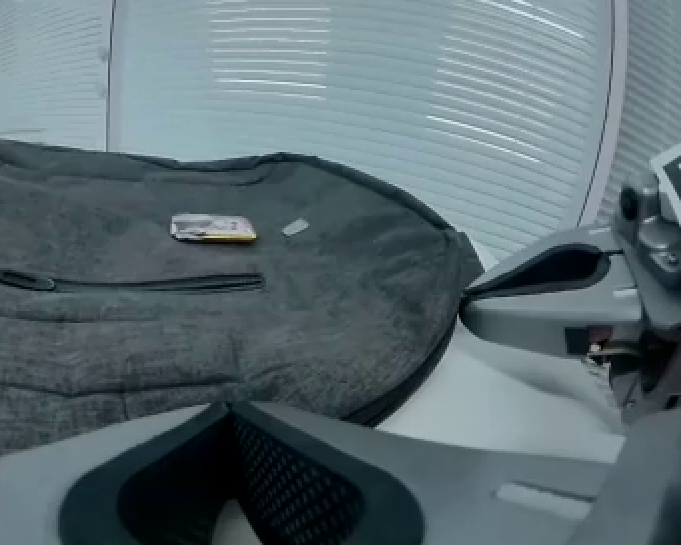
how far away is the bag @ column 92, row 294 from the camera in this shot approx. 4.4 inches
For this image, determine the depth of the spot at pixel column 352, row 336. approx. 5.7 inches
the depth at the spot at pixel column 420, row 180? approx. 23.3 inches
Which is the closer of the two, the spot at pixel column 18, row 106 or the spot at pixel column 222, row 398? the spot at pixel column 222, row 398
